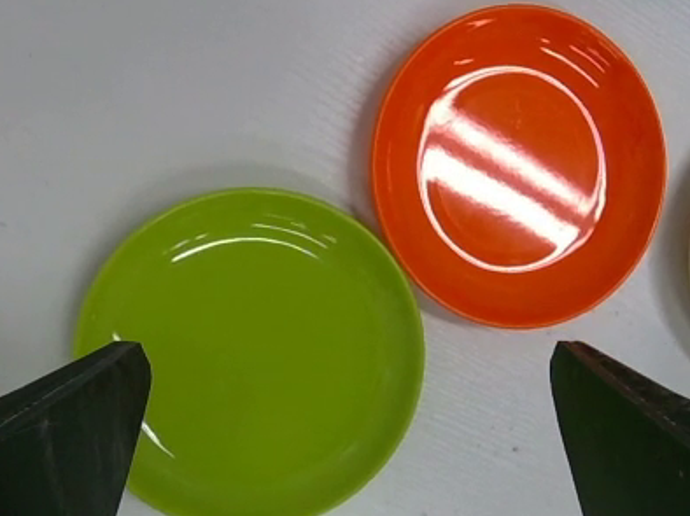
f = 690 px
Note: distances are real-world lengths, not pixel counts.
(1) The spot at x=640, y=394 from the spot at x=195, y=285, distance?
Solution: ~22.4 cm
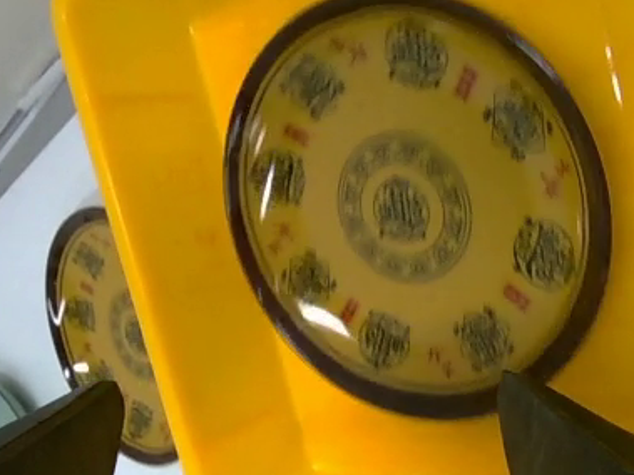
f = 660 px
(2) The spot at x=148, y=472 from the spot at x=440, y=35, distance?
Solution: ~32.8 cm
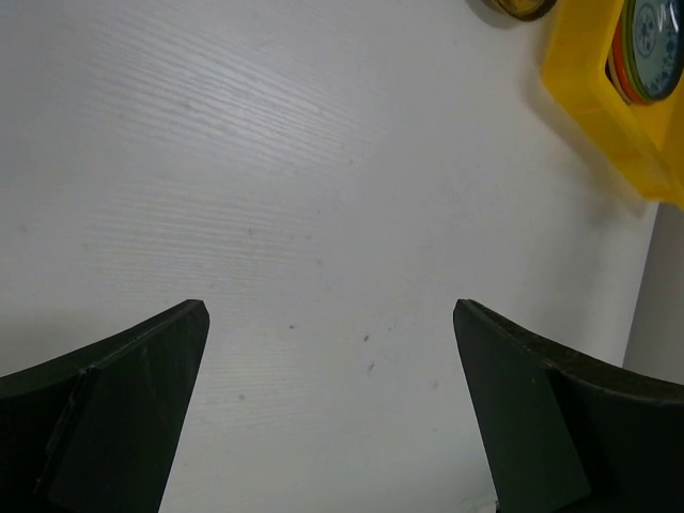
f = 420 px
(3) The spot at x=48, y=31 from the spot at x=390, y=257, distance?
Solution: ~24.5 cm
